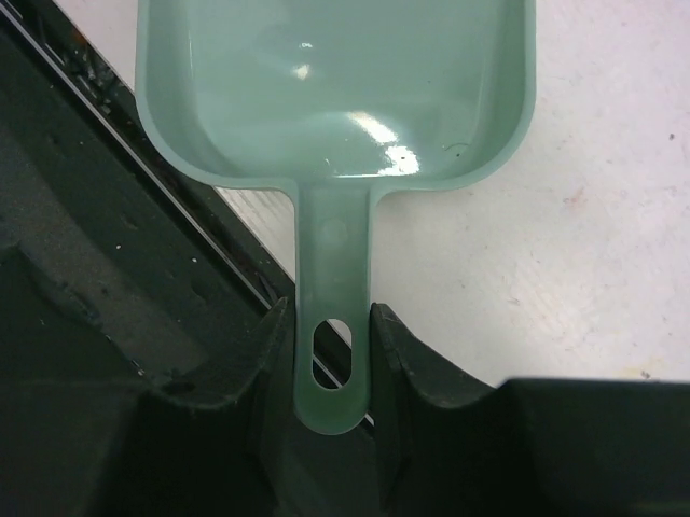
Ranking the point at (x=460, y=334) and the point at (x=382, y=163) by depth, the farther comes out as the point at (x=460, y=334).
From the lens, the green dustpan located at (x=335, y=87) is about 17 centimetres away.
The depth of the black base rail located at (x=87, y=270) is 19 centimetres.
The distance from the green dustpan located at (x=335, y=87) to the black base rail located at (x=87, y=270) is 14 centimetres.
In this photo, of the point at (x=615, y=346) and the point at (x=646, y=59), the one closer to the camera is the point at (x=646, y=59).
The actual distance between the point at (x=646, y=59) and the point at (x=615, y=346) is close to 13 centimetres.
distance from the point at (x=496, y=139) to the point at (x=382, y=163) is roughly 4 centimetres
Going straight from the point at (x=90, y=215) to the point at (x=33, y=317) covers 6 centimetres.
